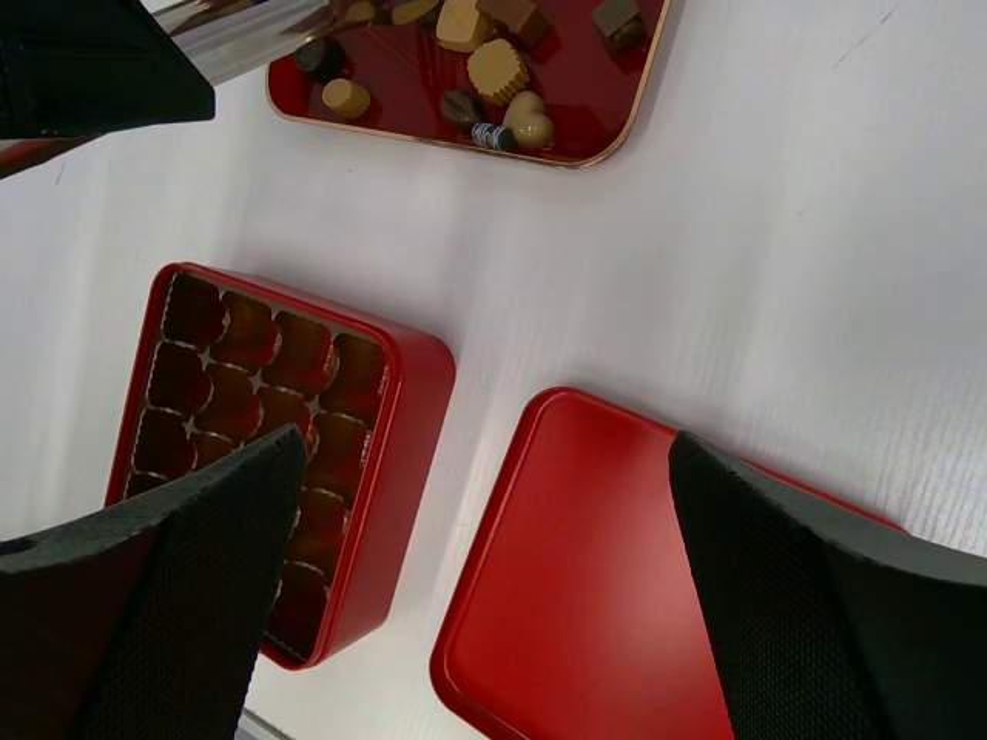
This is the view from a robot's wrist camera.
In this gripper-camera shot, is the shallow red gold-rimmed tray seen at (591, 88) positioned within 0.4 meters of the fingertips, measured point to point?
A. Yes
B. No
A
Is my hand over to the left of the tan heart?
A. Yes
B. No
A
